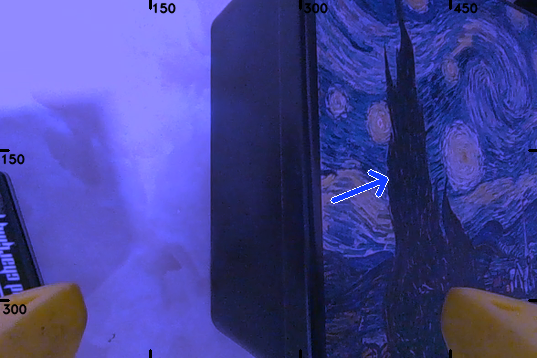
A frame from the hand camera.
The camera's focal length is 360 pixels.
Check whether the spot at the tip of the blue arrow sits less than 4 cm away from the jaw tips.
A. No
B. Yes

A

